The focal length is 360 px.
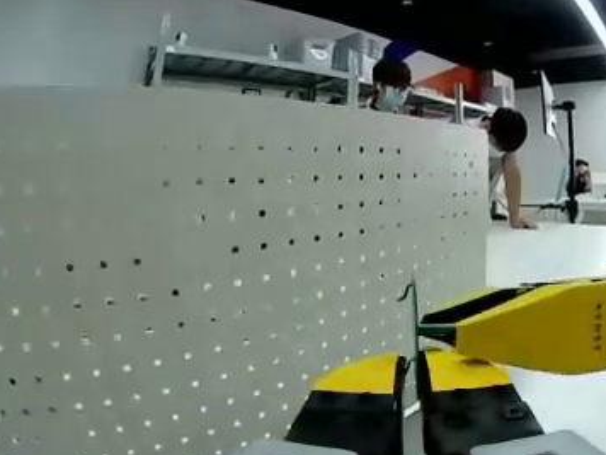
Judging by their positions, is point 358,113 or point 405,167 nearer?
point 358,113

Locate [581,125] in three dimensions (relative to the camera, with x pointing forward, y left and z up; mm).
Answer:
(4006, -4062, 1476)

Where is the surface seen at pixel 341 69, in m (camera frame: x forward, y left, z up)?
(2.602, -0.255, 1.220)

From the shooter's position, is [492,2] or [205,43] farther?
[492,2]

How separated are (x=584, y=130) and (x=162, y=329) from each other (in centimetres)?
578.3

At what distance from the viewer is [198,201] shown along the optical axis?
257 mm

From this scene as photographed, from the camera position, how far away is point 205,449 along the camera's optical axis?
10.66 inches

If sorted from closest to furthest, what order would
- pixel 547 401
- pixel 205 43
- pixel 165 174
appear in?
pixel 165 174 → pixel 547 401 → pixel 205 43

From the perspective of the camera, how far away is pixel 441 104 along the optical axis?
307.2 centimetres

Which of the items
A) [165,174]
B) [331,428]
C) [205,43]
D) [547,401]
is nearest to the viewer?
[331,428]

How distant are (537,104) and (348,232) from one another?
223.38 inches

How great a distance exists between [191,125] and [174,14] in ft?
9.30

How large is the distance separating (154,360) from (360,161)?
0.827ft

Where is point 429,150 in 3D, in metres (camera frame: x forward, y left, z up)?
(0.386, -0.143, 0.087)

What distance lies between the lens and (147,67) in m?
2.35

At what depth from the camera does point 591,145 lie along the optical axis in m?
3.88

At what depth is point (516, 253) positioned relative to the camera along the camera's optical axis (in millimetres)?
1139

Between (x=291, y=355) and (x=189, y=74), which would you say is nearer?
(x=291, y=355)

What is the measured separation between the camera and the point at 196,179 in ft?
0.84

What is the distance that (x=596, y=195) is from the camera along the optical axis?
9.446 feet

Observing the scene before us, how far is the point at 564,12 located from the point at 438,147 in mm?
4223

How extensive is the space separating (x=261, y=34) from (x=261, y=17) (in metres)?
0.17

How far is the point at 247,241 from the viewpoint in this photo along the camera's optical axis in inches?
11.10
